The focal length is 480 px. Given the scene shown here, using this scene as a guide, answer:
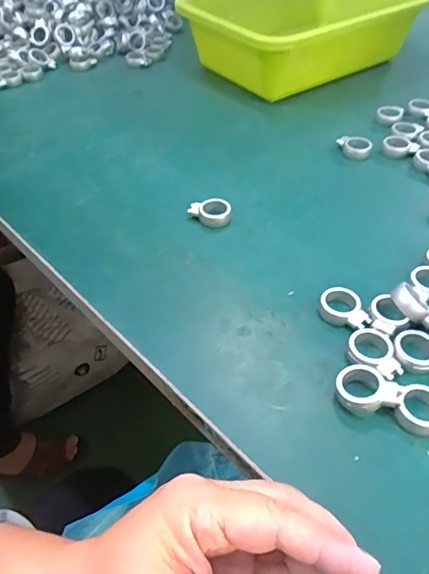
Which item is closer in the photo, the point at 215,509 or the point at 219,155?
the point at 215,509

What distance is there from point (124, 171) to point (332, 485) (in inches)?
12.41

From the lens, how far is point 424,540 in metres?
0.223

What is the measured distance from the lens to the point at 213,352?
0.298 metres

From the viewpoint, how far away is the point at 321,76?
53.7 cm

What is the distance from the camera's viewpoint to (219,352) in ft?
0.973

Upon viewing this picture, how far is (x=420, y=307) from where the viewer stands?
0.301 metres

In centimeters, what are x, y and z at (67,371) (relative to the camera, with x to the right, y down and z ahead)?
(-29.2, 16.7, 95.3)

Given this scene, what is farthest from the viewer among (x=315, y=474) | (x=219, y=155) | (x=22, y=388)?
(x=22, y=388)

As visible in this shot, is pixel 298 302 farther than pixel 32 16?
No

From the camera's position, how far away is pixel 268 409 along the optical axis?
27.2 cm

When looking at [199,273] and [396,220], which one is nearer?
[199,273]

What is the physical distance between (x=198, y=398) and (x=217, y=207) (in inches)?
6.64

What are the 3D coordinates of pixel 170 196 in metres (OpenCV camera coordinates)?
(-0.037, -0.077, 0.409)

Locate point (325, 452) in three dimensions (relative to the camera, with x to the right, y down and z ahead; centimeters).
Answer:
(5.8, 8.6, 25.3)

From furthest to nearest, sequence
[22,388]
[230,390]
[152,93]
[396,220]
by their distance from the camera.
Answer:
[22,388] → [152,93] → [396,220] → [230,390]

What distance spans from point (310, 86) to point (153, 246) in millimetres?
305

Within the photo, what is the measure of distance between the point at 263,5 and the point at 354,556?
0.669 meters

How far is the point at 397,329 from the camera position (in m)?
0.298

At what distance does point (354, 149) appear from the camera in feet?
1.479

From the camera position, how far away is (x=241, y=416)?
270 mm

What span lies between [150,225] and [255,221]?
8.4cm

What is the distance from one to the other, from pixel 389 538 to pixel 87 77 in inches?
22.66
